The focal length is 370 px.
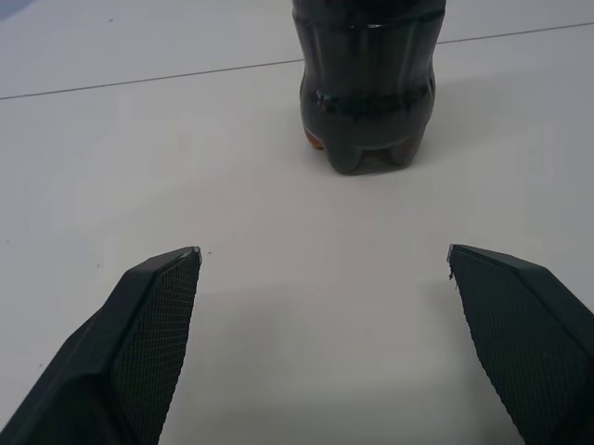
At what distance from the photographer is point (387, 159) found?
17.2cm

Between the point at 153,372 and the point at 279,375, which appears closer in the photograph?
the point at 153,372

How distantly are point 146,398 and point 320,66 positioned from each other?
0.118m

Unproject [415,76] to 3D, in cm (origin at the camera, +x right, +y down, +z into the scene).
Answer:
(4.4, -5.5, 13.6)

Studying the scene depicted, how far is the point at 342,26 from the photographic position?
0.378 feet

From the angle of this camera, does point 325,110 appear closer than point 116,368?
No

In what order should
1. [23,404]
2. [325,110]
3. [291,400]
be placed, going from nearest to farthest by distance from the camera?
[23,404], [291,400], [325,110]

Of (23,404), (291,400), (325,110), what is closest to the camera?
(23,404)

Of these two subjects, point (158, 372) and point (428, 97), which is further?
point (428, 97)

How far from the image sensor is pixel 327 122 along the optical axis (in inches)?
5.87

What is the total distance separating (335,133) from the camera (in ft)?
0.493

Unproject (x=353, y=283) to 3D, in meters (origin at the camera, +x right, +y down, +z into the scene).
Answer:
(0.021, 0.021, 0.133)

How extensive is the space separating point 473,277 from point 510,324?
18 mm

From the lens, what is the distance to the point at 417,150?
0.542 ft

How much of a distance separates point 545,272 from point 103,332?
0.275 ft

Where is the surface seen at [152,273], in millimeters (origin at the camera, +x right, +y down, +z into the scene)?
(-29, 10, 73)

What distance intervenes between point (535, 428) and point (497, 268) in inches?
1.21

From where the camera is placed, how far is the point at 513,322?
0.072 meters

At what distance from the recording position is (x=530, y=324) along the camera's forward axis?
0.221 ft

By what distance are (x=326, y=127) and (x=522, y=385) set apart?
112mm

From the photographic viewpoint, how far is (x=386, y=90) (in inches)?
5.32

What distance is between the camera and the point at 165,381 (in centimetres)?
7.4

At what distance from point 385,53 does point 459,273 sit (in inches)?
2.98
